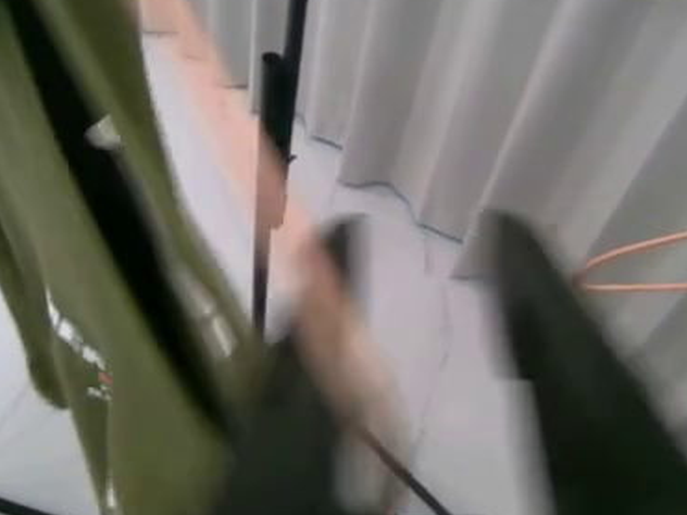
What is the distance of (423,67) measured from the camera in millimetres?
1353

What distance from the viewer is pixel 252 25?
62.32 inches

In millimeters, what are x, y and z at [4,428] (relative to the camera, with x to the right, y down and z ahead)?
(-605, 307, 1097)

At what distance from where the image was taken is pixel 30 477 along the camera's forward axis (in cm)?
105.1

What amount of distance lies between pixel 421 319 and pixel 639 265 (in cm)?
48.5

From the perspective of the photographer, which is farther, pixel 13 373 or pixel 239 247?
pixel 239 247

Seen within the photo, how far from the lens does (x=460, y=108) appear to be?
51.02 inches

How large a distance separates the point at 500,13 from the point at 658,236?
52.2 centimetres

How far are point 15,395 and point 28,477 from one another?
164 mm

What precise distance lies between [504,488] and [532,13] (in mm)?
912

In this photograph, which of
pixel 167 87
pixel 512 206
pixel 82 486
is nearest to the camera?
pixel 82 486

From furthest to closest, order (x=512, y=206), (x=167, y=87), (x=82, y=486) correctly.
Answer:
(x=167, y=87) → (x=512, y=206) → (x=82, y=486)

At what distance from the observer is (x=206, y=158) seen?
63.37 inches

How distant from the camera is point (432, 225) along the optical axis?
1.547 metres

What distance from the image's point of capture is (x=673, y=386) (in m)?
1.243

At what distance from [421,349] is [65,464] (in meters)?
0.728

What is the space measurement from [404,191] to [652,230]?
0.651 meters

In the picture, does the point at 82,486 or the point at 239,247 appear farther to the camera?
the point at 239,247

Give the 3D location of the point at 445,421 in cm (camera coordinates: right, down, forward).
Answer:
(21.2, 34.0, 123.3)

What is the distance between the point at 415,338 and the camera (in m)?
1.353

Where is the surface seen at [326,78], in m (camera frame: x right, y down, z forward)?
(-0.043, -0.468, 1.567)

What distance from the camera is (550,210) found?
1281 mm
